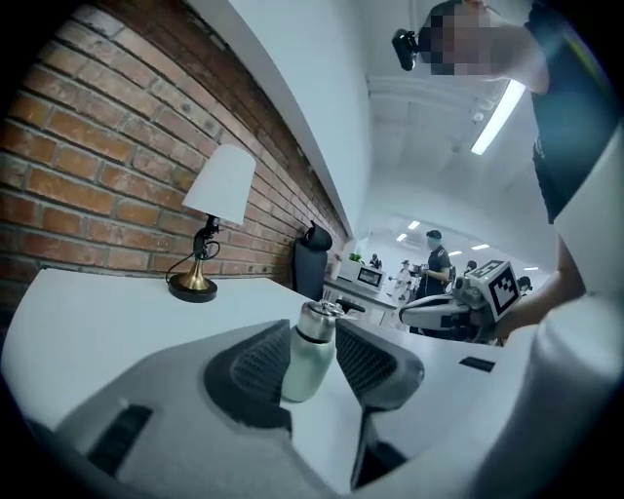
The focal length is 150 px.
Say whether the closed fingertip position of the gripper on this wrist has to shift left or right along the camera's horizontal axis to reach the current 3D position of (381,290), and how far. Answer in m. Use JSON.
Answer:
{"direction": "right", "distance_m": 0.836}

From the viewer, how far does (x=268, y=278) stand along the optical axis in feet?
2.658

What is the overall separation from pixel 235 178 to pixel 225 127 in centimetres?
24.7

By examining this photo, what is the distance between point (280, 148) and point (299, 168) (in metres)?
0.202

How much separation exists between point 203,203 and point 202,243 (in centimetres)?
10.2

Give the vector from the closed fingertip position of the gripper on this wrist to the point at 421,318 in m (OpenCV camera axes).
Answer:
(0.150, 0.047, 0.060)

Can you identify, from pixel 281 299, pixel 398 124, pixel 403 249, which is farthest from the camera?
pixel 403 249

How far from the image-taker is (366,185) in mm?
2255

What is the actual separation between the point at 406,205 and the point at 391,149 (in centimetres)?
106.7

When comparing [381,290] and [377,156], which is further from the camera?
[377,156]

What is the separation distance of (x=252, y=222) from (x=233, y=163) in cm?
32.3

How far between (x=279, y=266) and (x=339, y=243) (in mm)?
1543

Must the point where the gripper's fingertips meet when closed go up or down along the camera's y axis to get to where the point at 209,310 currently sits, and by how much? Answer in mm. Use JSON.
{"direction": "down", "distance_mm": 92}

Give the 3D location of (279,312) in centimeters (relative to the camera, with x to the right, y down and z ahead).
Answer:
(-9.8, 19.7, 42.6)

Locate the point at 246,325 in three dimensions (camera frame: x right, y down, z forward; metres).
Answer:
(-0.149, 0.176, 0.299)

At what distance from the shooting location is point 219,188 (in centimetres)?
27.6

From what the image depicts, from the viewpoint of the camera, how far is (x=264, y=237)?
0.691 metres

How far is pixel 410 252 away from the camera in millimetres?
3968

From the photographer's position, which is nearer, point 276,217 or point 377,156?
point 276,217

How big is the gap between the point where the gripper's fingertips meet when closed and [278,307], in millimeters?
394

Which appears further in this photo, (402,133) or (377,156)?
(377,156)

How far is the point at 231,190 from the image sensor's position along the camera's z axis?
0.298m

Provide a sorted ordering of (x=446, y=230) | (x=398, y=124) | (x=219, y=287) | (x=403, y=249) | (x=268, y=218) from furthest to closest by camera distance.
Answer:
1. (x=403, y=249)
2. (x=446, y=230)
3. (x=398, y=124)
4. (x=268, y=218)
5. (x=219, y=287)

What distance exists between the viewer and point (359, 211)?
90.38 inches

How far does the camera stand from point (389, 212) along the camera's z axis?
2526mm

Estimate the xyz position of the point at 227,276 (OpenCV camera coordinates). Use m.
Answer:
(-0.336, 0.112, 0.541)

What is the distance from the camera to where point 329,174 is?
0.849 meters
